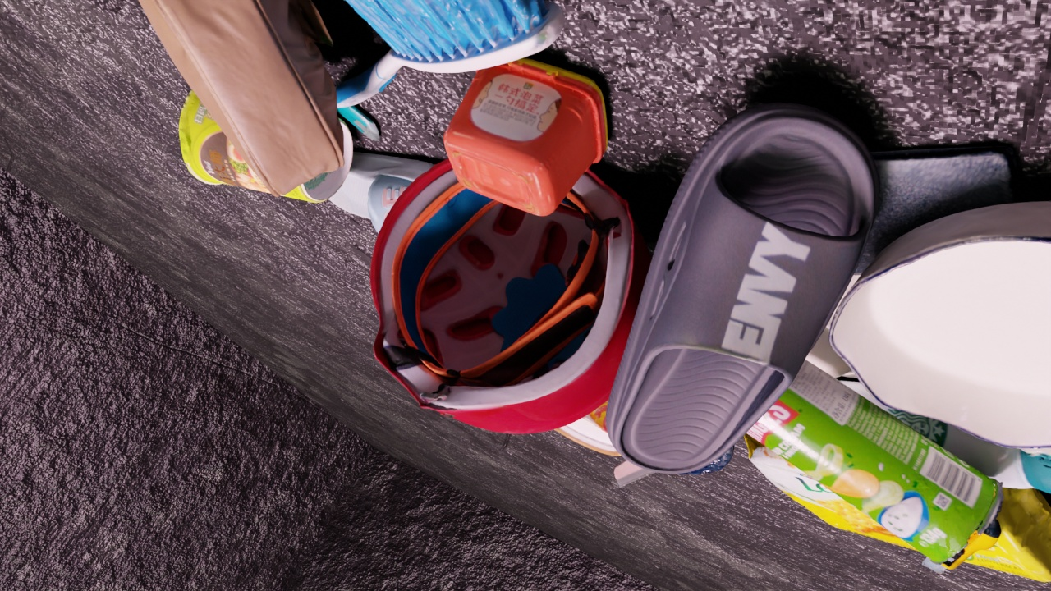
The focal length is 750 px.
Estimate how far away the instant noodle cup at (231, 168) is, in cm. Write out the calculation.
Edges: (177, 130), (352, 164)
Actual size parallel to the image plane: about 16.3 cm
Size in pixels = sqrt((352 - 177)^2 + (164 - 130)^2) = 178 px
Depth = focal length * actual size / size in pixels = 750 * 16.3 / 178 = 68.7 cm
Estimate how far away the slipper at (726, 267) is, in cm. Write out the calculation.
Edges: (810, 108), (663, 472)
Actual size parallel to the image plane: about 22.6 cm
Size in pixels = sqrt((810 - 663)^2 + (472 - 108)^2) = 393 px
Depth = focal length * actual size / size in pixels = 750 * 22.6 / 393 = 43.1 cm
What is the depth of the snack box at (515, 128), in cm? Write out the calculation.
Edges: (462, 100), (600, 160)
Actual size parallel to the image plane: about 9.8 cm
Size in pixels = sqrt((600 - 462)^2 + (160 - 100)^2) = 150 px
Depth = focal length * actual size / size in pixels = 750 * 9.8 / 150 = 49.0 cm
